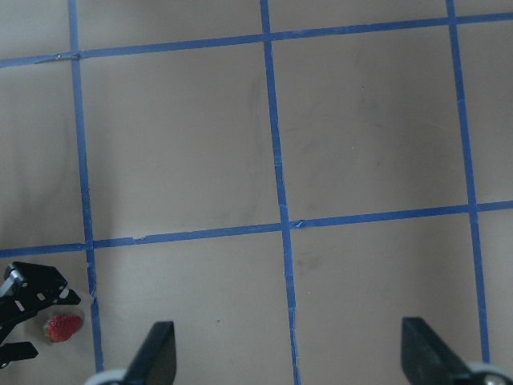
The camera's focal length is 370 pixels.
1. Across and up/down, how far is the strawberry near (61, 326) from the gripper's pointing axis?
left 24.4 centimetres / down 12.5 centimetres
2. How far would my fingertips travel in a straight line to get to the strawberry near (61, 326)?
37.6 centimetres
